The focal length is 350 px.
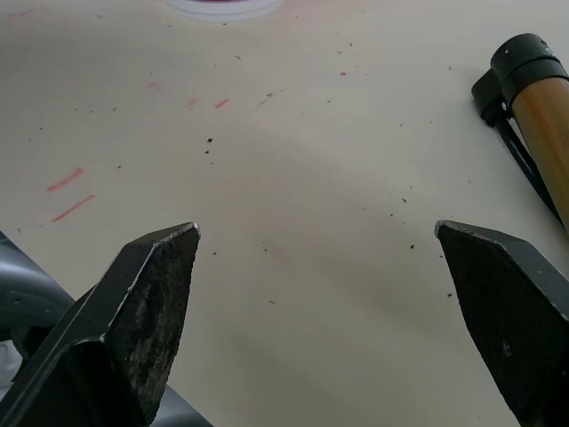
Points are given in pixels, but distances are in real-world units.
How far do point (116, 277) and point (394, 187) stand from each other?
15.9 cm

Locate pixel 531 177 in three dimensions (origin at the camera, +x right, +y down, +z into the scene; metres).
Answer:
(0.142, -0.019, 0.198)

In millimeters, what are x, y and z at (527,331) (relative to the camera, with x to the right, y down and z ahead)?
(45, 23, 64)

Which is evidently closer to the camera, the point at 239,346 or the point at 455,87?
the point at 239,346

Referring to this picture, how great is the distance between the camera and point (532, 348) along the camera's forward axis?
2.50 inches

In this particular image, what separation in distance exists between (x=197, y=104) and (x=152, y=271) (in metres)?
0.194

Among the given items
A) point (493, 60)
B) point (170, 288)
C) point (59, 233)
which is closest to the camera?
point (170, 288)

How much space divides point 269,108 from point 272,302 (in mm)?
143

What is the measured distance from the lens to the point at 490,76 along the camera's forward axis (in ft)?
0.748

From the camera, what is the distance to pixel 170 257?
79mm

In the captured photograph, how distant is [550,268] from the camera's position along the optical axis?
0.218ft

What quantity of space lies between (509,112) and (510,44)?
0.137 ft

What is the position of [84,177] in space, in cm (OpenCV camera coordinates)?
(-11.8, -1.9, 20.0)

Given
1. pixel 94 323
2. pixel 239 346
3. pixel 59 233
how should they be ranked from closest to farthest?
pixel 94 323, pixel 239 346, pixel 59 233

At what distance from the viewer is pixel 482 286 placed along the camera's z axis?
0.080 meters

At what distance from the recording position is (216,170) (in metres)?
0.202

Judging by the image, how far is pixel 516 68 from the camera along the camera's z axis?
0.207m

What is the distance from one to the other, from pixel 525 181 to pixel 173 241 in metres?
0.204

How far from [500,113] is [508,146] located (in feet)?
0.079

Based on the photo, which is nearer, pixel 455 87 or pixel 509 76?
pixel 509 76

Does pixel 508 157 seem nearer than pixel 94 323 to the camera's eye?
No

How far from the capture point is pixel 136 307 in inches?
2.48

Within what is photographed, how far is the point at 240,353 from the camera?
0.125 meters
